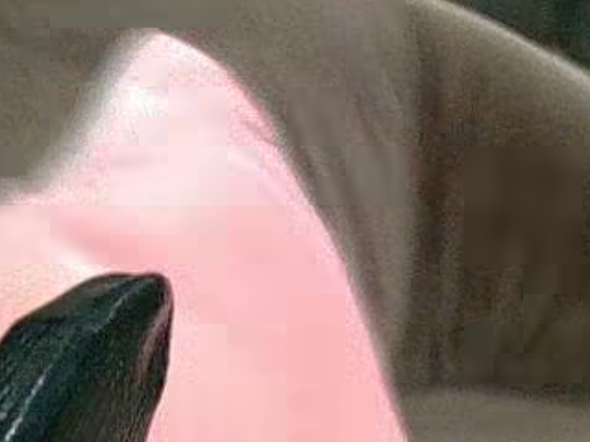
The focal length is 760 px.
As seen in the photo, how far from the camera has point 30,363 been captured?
7.4 centimetres

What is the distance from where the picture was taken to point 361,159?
1.790 feet

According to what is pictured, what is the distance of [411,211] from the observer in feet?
1.91

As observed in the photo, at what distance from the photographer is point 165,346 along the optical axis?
0.11m

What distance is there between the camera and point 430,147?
0.58 meters

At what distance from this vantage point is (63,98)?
37.8cm

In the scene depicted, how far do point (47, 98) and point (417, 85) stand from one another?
29.6 cm

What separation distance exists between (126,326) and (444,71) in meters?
0.53

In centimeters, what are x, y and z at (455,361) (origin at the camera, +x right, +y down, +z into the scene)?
(14.1, 12.4, 65.4)

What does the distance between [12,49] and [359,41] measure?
26.0cm

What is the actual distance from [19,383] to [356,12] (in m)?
0.52

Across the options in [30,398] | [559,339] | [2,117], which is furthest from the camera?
[559,339]

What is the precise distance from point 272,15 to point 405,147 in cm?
14.1

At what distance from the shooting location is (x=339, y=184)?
532mm

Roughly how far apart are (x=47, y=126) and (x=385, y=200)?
27.2 centimetres

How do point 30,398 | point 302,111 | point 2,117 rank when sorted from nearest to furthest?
point 30,398
point 2,117
point 302,111

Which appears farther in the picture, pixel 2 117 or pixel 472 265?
pixel 472 265

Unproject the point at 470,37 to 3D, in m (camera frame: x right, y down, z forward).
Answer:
(0.138, -0.143, 0.590)

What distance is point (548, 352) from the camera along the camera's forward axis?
0.65 metres

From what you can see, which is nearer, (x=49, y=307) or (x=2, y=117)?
(x=49, y=307)

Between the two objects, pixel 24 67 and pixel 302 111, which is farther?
pixel 302 111

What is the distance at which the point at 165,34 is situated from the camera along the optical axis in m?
0.45

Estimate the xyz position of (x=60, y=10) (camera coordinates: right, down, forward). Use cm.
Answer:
(-12.0, -10.8, 40.3)
